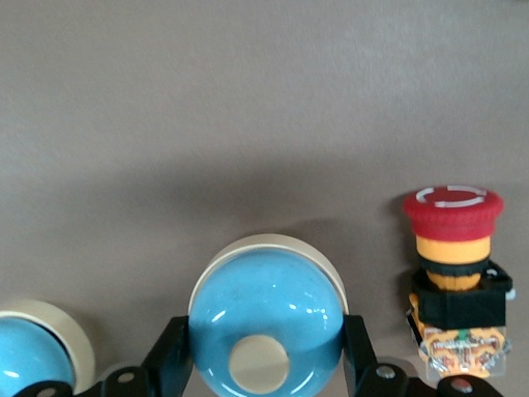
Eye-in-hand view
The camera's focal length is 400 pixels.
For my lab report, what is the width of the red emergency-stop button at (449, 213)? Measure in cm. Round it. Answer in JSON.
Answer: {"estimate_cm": 3}
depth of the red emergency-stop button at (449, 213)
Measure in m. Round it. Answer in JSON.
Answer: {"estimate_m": 0.15}
